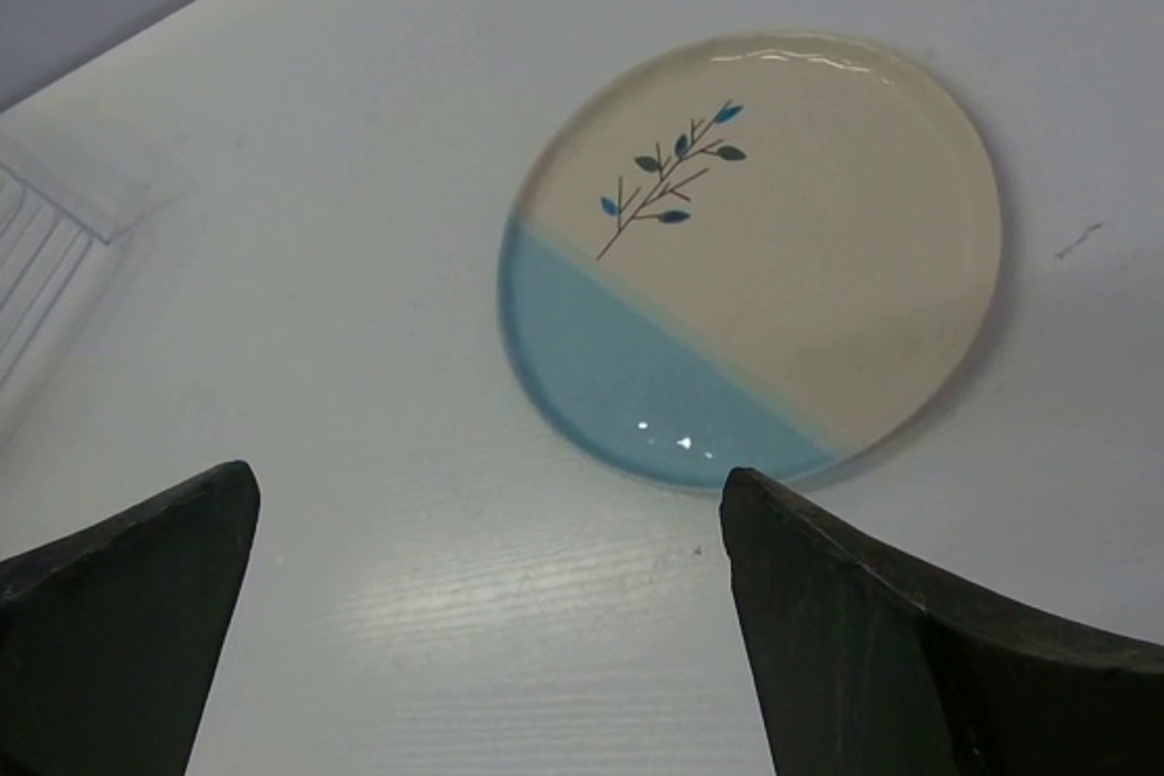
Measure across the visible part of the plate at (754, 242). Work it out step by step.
Physical size ~ 20.6 cm
Opposite edges: (501, 286), (1000, 231)
Size in the image = sqrt((1000 - 501)**2 + (286 - 231)**2) = 502 px
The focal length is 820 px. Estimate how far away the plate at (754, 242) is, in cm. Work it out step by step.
Distance from the camera = focal length * physical size / size in the image = 820 * 20.6 / 502 = 33.6 cm
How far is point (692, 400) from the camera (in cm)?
33.5
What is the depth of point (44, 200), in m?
0.570
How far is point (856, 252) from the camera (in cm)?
32.2
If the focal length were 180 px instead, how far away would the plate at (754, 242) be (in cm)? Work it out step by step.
Distance from the camera = focal length * physical size / size in the image = 180 * 20.6 / 502 = 7.4 cm
